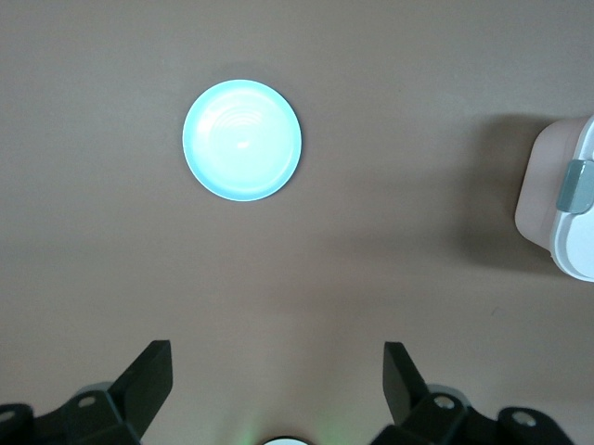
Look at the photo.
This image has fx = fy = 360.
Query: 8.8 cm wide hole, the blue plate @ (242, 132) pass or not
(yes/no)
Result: no
